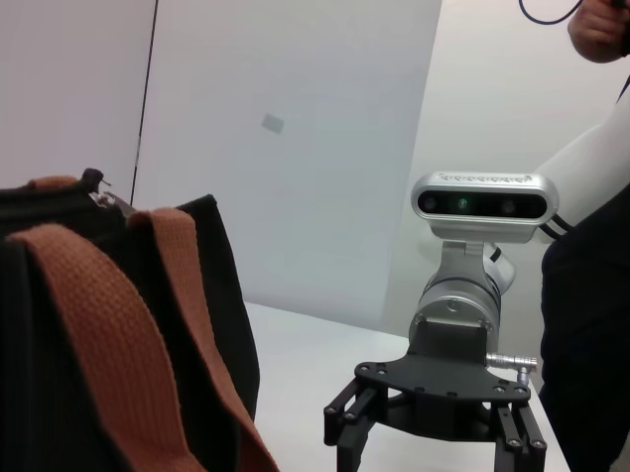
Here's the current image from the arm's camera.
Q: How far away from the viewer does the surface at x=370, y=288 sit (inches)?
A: Roughly 36.7 inches.
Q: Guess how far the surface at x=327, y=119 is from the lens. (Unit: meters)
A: Roughly 0.891 meters.
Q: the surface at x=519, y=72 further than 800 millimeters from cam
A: Yes.
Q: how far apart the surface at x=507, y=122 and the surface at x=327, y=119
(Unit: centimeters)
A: Roughly 98.8 centimeters.
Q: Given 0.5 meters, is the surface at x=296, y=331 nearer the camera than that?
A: No.
